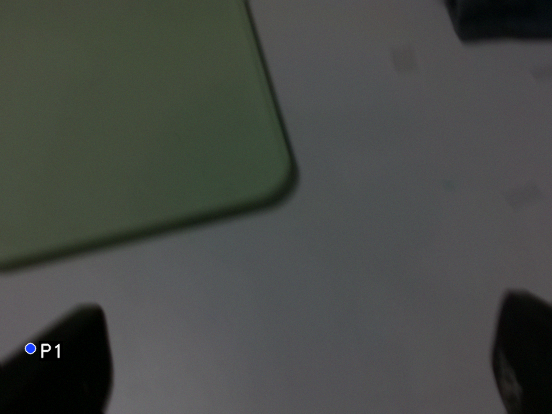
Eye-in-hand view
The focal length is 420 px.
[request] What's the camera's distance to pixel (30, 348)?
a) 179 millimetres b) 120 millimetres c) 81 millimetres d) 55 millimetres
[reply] c
